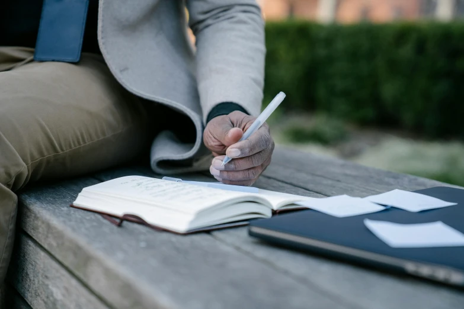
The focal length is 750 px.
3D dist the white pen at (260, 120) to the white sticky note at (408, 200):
19.9 cm
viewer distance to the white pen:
89.7 cm
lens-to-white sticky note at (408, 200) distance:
81.5 cm
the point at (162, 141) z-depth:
105.6 cm
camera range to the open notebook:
75.9 cm
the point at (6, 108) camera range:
87.3 cm
